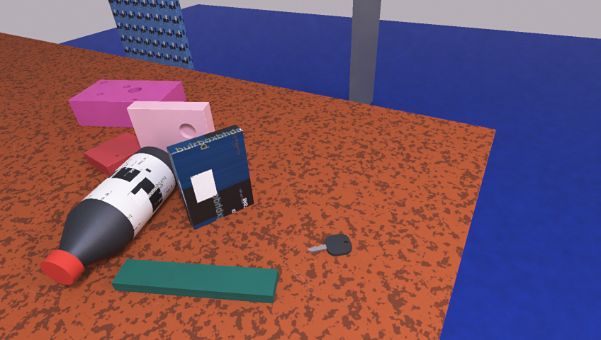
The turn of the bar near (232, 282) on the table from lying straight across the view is 7°.
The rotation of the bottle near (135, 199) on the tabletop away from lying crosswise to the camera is 76°.
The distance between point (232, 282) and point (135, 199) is 5.2 inches.
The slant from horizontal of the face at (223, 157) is 90°.
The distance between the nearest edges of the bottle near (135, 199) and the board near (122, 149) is 2.1 inches.
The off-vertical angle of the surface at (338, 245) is 90°.
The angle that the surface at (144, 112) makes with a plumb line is 1°.
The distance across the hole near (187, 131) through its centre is 0.8 inches.
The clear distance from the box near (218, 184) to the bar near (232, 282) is 2.0 inches.
